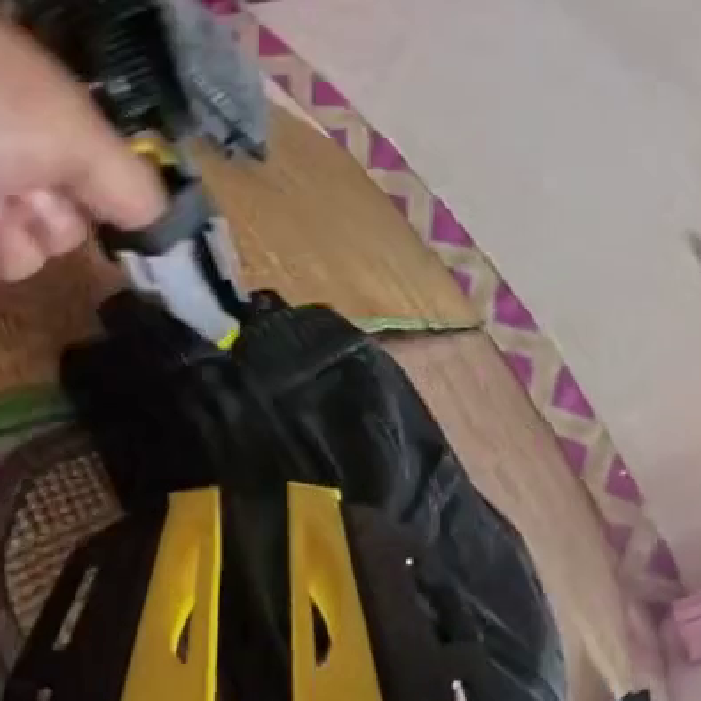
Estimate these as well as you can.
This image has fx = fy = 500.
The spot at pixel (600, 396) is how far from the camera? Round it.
79 in

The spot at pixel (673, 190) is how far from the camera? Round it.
74 in

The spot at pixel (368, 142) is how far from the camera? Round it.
89 in

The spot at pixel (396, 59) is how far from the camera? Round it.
87 in

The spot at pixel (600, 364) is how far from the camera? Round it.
79 in

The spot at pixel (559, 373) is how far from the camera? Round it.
81 in

